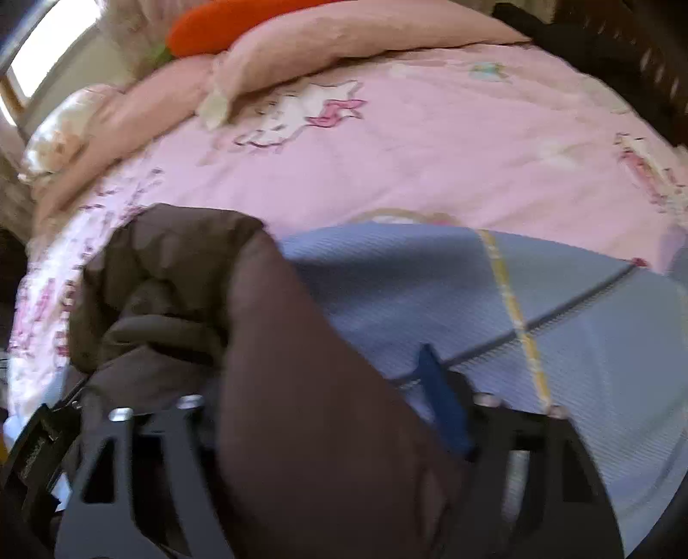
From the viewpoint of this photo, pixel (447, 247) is 0.119 m away.
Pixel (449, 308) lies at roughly 0.113 m from the camera.
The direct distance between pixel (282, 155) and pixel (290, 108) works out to 0.106 m.
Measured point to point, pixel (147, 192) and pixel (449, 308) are 0.329 m apart.
